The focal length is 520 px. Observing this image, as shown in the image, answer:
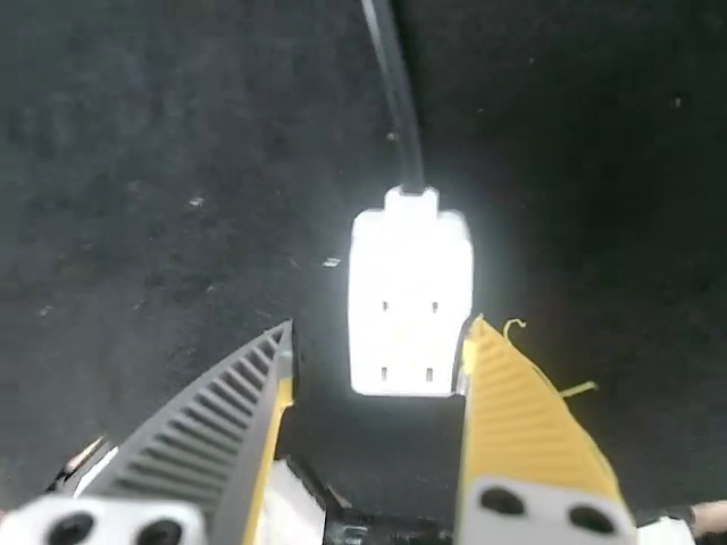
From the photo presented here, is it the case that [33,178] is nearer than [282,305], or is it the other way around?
[33,178]

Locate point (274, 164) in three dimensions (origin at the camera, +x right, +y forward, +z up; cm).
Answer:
(-1.9, 12.7, 2.5)

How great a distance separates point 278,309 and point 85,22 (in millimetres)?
88

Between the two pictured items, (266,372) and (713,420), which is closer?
(266,372)

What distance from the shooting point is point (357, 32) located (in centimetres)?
10.7

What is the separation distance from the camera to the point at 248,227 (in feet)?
0.454

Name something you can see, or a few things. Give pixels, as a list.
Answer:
- outlet socket (408,302)

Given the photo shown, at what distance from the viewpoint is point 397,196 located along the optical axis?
0.420ft

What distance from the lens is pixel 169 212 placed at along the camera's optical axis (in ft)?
0.447

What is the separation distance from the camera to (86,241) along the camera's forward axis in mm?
143

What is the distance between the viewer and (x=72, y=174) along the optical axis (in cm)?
13.0

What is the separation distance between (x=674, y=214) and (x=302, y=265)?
98mm

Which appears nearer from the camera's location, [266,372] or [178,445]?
[178,445]

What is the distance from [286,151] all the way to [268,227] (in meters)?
0.023

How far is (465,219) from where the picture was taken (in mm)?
130

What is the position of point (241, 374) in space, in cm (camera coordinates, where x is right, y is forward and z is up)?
(-2.2, 10.4, -2.2)

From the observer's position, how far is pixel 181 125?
0.398 ft

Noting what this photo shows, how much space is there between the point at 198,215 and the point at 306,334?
51mm
